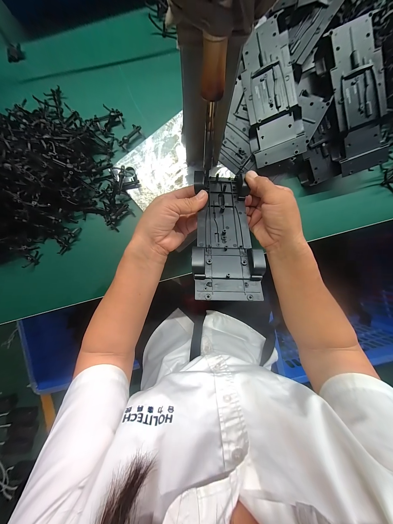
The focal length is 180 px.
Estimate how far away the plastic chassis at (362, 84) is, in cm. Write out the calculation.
Opposite edges: (352, 20), (368, 168)
Actual size ~ 22.5 cm
Size in pixels = sqrt((368 - 352)**2 + (168 - 20)**2) = 149 px
Depth = focal length * actual size / size in pixels = 180 * 22.5 / 149 = 27.2 cm
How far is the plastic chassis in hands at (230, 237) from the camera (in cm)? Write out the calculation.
Opposite edges: (229, 178), (228, 301)
Actual size ~ 15.4 cm
Size in pixels = sqrt((229 - 228)**2 + (301 - 178)**2) = 123 px
Depth = focal length * actual size / size in pixels = 180 * 15.4 / 123 = 22.5 cm
